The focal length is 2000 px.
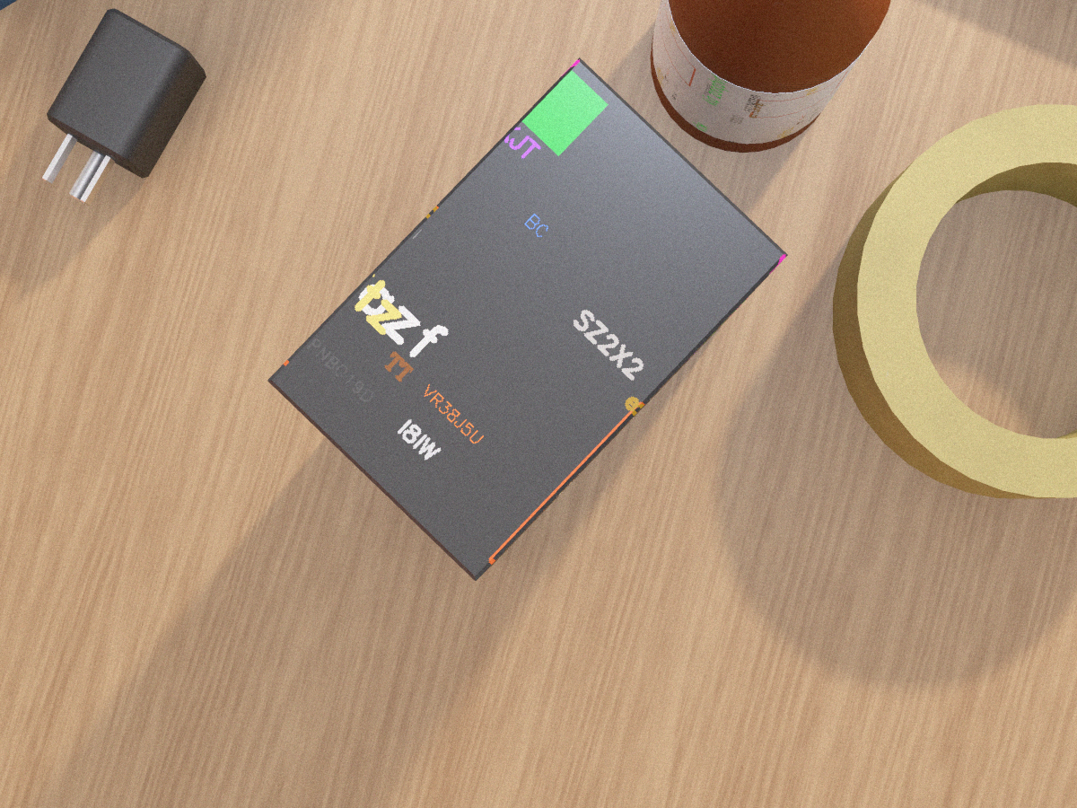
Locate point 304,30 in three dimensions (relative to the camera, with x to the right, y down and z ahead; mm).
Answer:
(-70, -112, 599)

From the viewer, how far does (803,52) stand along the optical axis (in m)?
0.488

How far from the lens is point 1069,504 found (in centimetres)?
59.0

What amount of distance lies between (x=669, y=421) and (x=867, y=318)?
0.246ft

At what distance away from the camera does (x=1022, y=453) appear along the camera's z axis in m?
0.543

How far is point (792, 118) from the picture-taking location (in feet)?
1.810

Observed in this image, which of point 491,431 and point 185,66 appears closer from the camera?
point 491,431

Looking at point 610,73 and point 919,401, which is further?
point 610,73

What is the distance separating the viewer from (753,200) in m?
0.596

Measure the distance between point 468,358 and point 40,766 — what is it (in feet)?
0.770

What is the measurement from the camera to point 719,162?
1.957 ft

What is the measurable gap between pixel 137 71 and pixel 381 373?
17.7cm

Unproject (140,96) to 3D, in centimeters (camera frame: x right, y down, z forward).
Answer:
(-11.2, -8.7, 56.4)

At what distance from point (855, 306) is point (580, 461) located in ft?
0.482

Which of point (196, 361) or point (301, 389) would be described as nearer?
point (301, 389)

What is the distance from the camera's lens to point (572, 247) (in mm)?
433

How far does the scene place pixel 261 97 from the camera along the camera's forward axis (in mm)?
598
